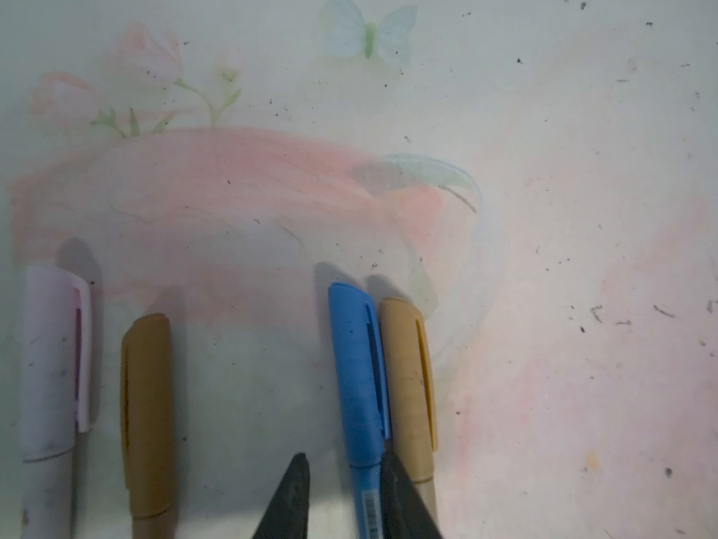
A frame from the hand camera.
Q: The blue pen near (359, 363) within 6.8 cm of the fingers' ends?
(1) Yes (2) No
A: (1)
